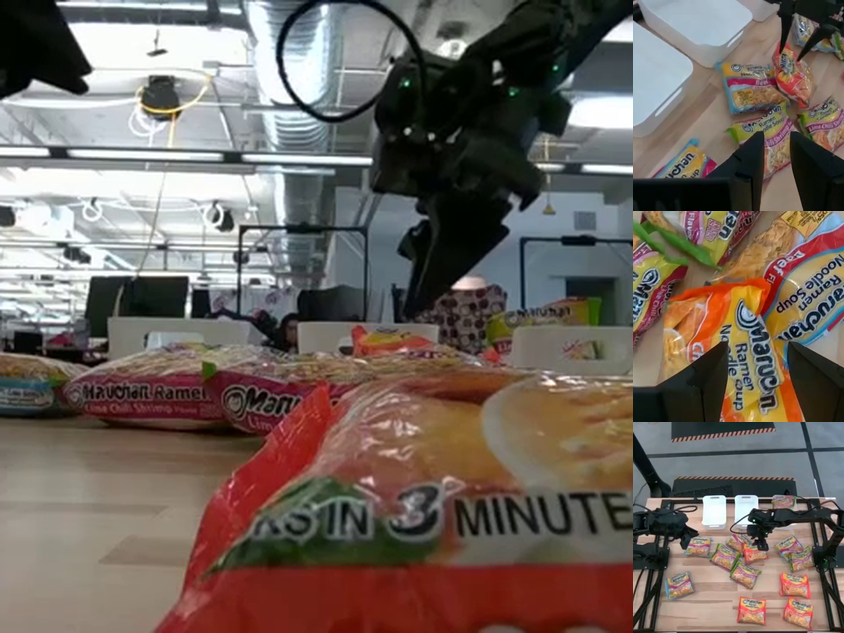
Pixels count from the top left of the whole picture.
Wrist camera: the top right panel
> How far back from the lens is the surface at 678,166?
About 28.3 centimetres.
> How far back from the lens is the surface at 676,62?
About 32.9 centimetres.
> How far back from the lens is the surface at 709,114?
About 36.8 centimetres.
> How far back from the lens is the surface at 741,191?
About 4.1 centimetres.
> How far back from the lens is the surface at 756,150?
About 7.9 centimetres.
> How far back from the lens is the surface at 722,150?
About 34.5 centimetres.
